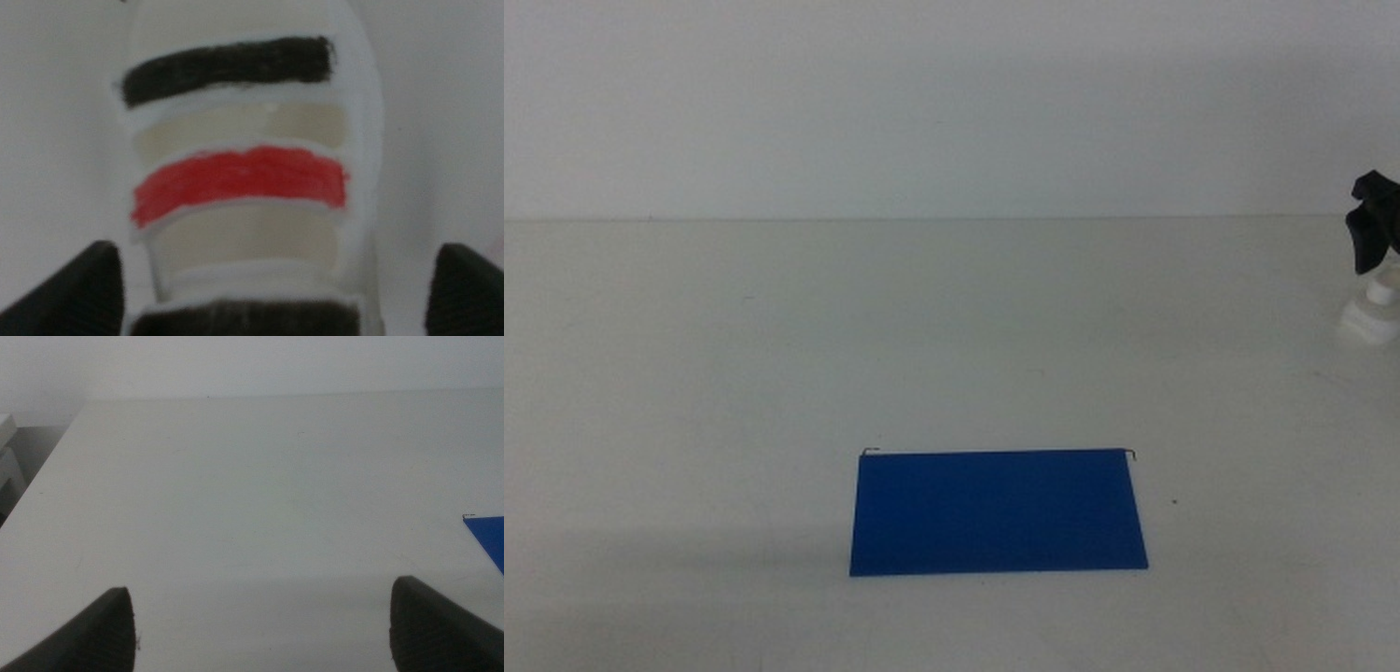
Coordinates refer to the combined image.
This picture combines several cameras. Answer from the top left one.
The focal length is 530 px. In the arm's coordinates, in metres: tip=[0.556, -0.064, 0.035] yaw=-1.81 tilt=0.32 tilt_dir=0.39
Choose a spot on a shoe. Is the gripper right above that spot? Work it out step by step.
Shoe: pixel (245, 152)
Spot straight below the gripper: (280, 262)
Gap right in the picture ≈ 0.000 m
Gap up in the picture ≈ 0.033 m
Picture right, in the arm's axes = (cos(yaw), sin(yaw)) = (cos(-1.81), sin(-1.81)) = (-0.237, -0.972)
Picture up, in the arm's axes = (-sin(yaw), cos(yaw)) = (0.972, -0.237)
Move = gap right × picture right + gap up × picture up = 0.000 × (-0.237, -0.972) + 0.033 × (0.972, -0.237) = (0.032, -0.008) m
New position = tip + move = (0.556, -0.064) + (0.032, -0.008) = (0.588, -0.072) m
Distance to move = √(0.032² + (-0.008)²) = 0.033 m
Lined up (within 0.02 m)? 0.033 ≥ 0.02, so no
